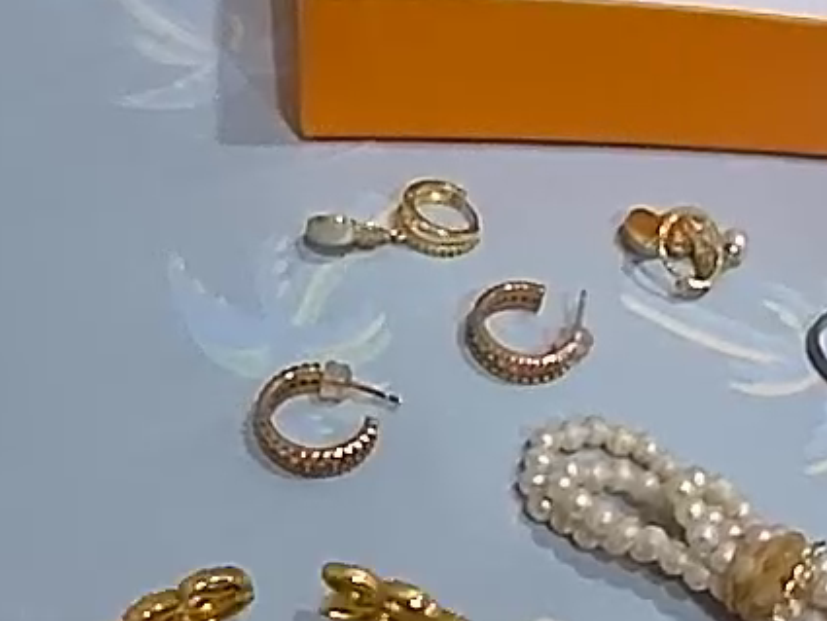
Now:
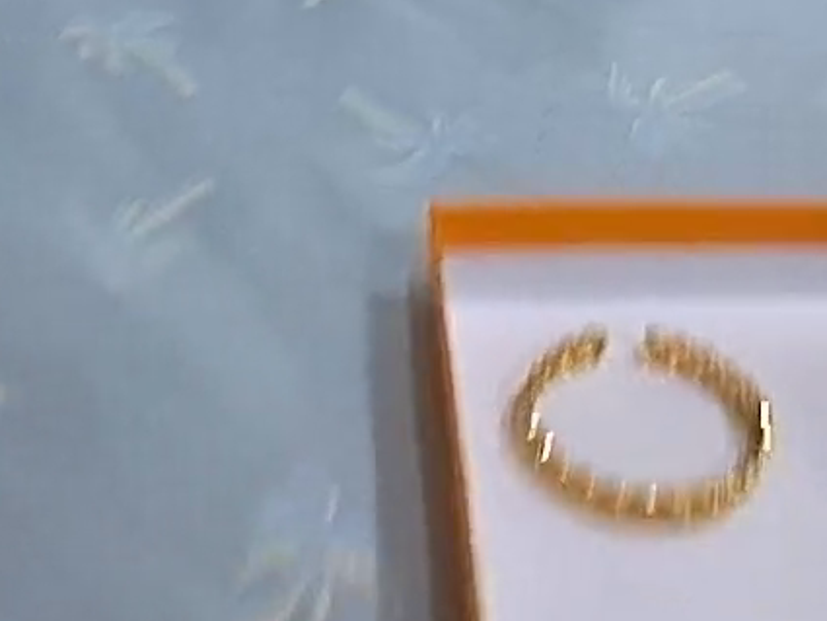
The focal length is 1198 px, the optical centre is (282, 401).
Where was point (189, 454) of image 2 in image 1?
out of view
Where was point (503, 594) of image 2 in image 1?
out of view
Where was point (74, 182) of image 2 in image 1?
out of view
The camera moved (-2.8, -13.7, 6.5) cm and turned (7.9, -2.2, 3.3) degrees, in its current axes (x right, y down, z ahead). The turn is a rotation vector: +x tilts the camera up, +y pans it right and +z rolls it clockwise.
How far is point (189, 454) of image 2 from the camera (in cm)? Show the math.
Same point in image 1: out of view, so can't triangulate
Depth by eye: about 27.1 cm
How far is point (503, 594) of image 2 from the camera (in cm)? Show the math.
Same point in image 1: out of view, so can't triangulate
Depth by eye: about 23.8 cm
